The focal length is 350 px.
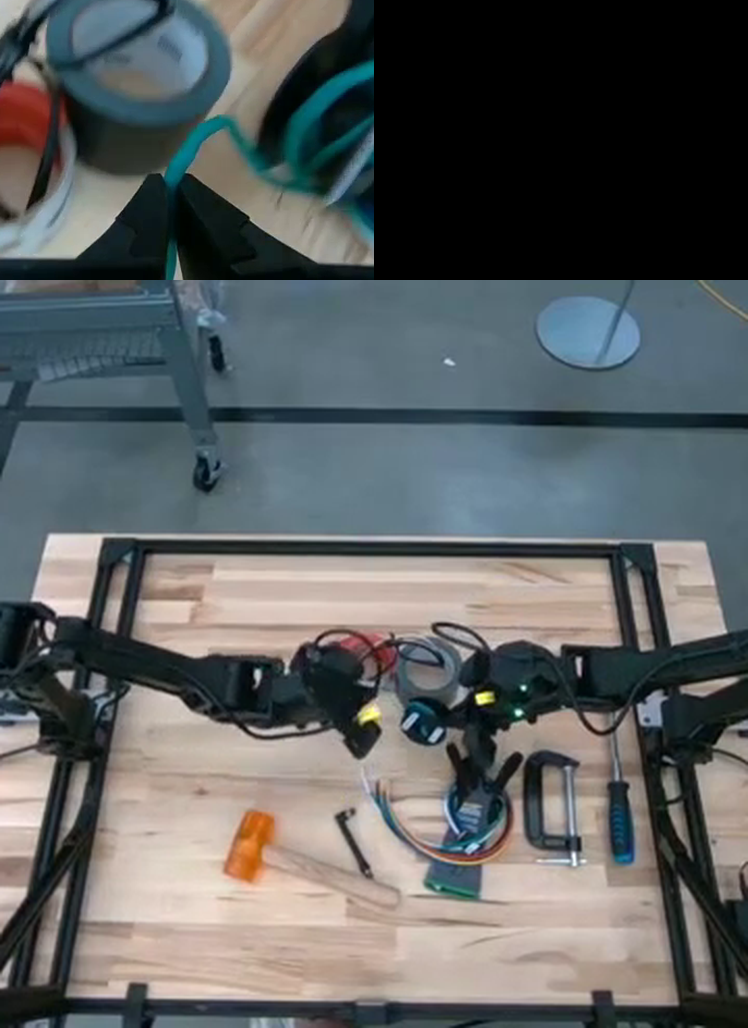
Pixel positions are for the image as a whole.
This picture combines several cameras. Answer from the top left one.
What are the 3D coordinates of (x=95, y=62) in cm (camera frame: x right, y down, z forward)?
(-4.8, -4.0, 17.8)

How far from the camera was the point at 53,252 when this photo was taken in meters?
0.198

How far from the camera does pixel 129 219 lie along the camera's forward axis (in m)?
0.074

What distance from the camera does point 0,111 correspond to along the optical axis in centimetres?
17.9

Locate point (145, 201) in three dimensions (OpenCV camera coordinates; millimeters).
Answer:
(-10, 14, 83)

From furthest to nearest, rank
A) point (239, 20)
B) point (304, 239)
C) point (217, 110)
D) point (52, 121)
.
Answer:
point (239, 20) > point (217, 110) > point (304, 239) > point (52, 121)

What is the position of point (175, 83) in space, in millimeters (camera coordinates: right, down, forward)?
(-8, -39, 244)

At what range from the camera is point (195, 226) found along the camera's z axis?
7.6cm

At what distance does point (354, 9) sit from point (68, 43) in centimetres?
13.7

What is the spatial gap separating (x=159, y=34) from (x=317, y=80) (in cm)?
10.7

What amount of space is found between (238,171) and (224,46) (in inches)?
3.65

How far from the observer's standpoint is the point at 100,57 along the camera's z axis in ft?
0.590

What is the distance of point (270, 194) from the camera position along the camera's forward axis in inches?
10.25

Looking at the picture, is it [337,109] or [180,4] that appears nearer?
[337,109]

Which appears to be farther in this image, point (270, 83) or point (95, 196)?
point (270, 83)

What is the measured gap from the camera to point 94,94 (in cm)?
17.0

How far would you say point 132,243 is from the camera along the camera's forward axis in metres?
0.064

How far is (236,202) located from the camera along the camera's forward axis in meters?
0.249

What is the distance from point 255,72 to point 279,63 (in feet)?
0.095

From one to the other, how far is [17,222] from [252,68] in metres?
0.234

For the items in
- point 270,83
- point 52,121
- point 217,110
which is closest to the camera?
point 52,121

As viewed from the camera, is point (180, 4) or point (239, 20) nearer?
point (180, 4)

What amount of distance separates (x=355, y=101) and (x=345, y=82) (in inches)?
0.68
